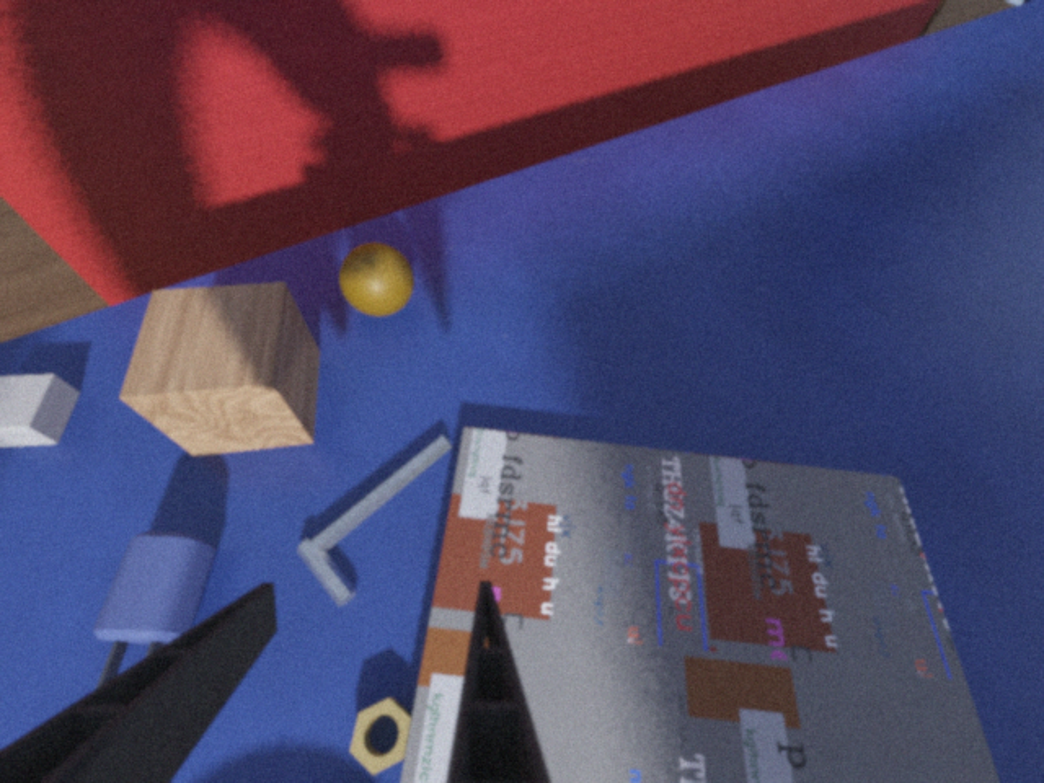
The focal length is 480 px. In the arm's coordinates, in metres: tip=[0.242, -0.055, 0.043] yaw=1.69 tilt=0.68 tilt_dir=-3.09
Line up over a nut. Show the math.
Nut: at (362, 734)
Spot straight below the gripper: (420, 636)
Error right in the picture ≈ -0.016 m
Error up in the picture ≈ -0.031 m
Picture right, in the arm's axes = (cos(yaw), sin(yaw)) = (cos(1.69), sin(1.69)) = (-0.119, 0.993)
Picture up, in the arm's axes = (-sin(yaw), cos(yaw)) = (-0.993, -0.119)
Move = error right · picture right + error up · picture up = -0.016 · (-0.119, 0.993) + (-0.031) · (-0.993, -0.119) = (0.033, -0.012) m
Target = tip + move = (0.242, -0.055) + (0.033, -0.012) = (0.275, -0.067) m
Distance to move = √(0.033² + (-0.012)²) = 0.035 m
Lined up before the move (within 0.02 m)? 0.035 ≥ 0.02, so no
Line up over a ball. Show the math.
Ball: at (376, 279)
Spot straight below the gripper: (420, 636)
Error right in the picture ≈ -0.035 m
Error up in the picture ≈ 0.162 m
Picture right, in the arm's axes = (cos(yaw), sin(yaw)) = (cos(1.69), sin(1.69)) = (-0.119, 0.993)
Picture up, in the arm's axes = (-sin(yaw), cos(yaw)) = (-0.993, -0.119)
Move = error right · picture right + error up · picture up = -0.035 · (-0.119, 0.993) + 0.162 · (-0.993, -0.119) = (-0.157, -0.054) m
Target = tip + move = (0.242, -0.055) + (-0.157, -0.054) = (0.085, -0.109) m
Distance to move = √((-0.157)² + (-0.054)²) = 0.166 m
Lined up before the move (within 0.02 m)? 0.166 ≥ 0.02, so no
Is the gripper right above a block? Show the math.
Block: at (225, 369)
Spot straight below the gripper: (420, 636)
Error right in the picture ≈ -0.080 m
Error up in the picture ≈ 0.091 m
Picture right, in the arm's axes = (cos(yaw), sin(yaw)) = (cos(1.69), sin(1.69)) = (-0.119, 0.993)
Picture up, in the arm's axes = (-sin(yaw), cos(yaw)) = (-0.993, -0.119)
Move = error right · picture right + error up · picture up = -0.080 · (-0.119, 0.993) + 0.091 · (-0.993, -0.119) = (-0.081, -0.090) m
Target = tip + move = (0.242, -0.055) + (-0.081, -0.090) = (0.161, -0.145) m
Distance to move = √((-0.081)² + (-0.090)²) = 0.121 m
Lined up (within 0.02 m)? 0.121 ≥ 0.02, so no
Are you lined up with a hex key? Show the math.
Hex key: at (354, 517)
Spot straight below the gripper: (420, 636)
Error right in the picture ≈ -0.033 m
Error up in the picture ≈ 0.046 m
Picture right, in the arm's axes = (cos(yaw), sin(yaw)) = (cos(1.69), sin(1.69)) = (-0.119, 0.993)
Picture up, in the arm's axes = (-sin(yaw), cos(yaw)) = (-0.993, -0.119)
Move = error right · picture right + error up · picture up = -0.033 · (-0.119, 0.993) + 0.046 · (-0.993, -0.119) = (-0.042, -0.038) m
Target = tip + move = (0.242, -0.055) + (-0.042, -0.038) = (0.200, -0.093) m
Distance to move = √((-0.042)² + (-0.038)²) = 0.057 m
Lined up (within 0.02 m)? 0.057 ≥ 0.02, so no
